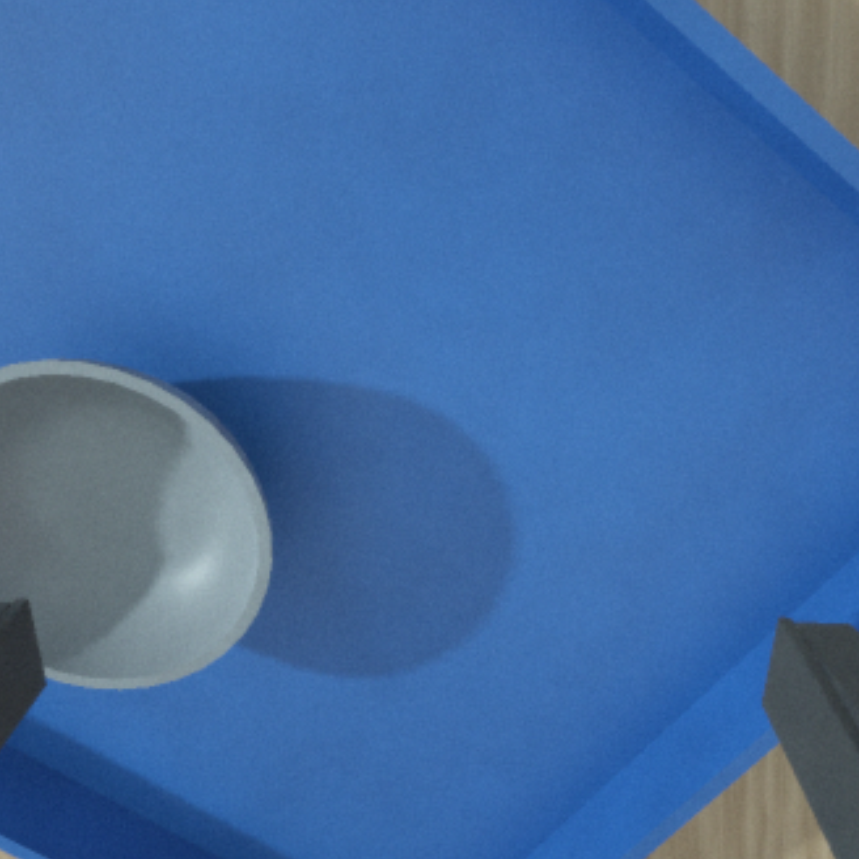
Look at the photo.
1. Is my end effector aligned on the tray near (360,260) inside 20 millimeters? Answer yes or no.
no
2. Report fingertip-to-bowl near (90,517) range. No need to be exact. Answer in a sentence.
From the fingertips, the distance to the bowl near (90,517) comes to 126 millimeters.
3. How far do the fingertips need to slide left or right to match up with the surface at (252,836)? No need to be exact. Answer in a sentence.
Seen from the wrist camera, the surface at (252,836) is offset from the fingertips by 56 millimeters left.
